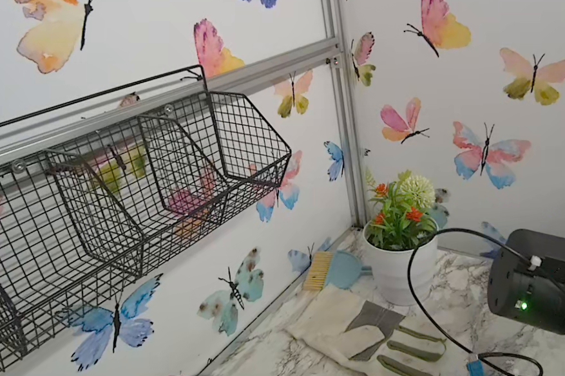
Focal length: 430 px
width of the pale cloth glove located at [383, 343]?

about 11.5 centimetres

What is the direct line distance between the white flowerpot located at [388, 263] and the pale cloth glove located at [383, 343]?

about 11.5 centimetres

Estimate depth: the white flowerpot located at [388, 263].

about 71.2 centimetres

